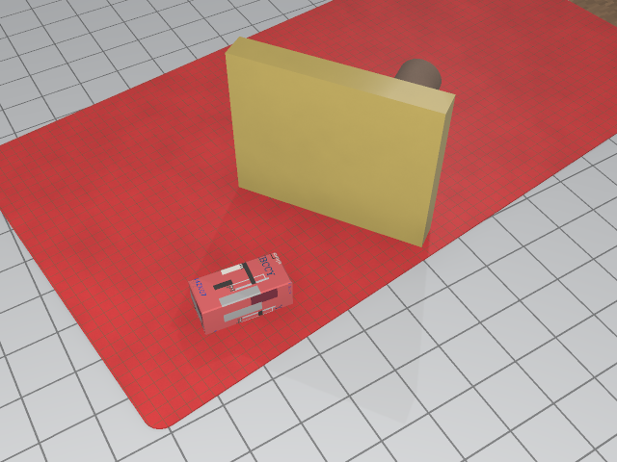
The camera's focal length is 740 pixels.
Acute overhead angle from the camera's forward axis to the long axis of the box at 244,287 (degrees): 66
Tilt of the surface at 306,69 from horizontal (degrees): 2
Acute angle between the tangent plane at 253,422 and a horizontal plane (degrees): 0
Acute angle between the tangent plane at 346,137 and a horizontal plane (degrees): 90
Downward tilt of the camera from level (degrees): 49
